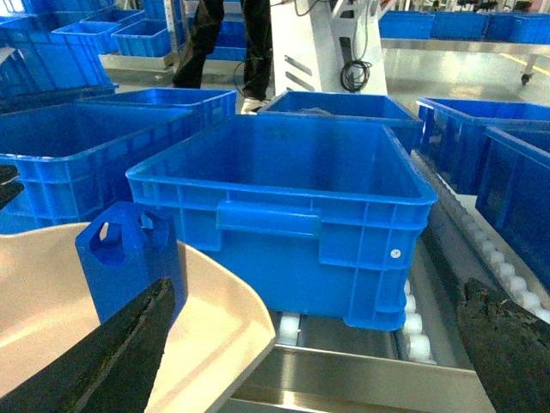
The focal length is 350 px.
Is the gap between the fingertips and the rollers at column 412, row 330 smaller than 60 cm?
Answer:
Yes.
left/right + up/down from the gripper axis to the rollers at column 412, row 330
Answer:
Right by 14.5 cm, down by 25.2 cm.
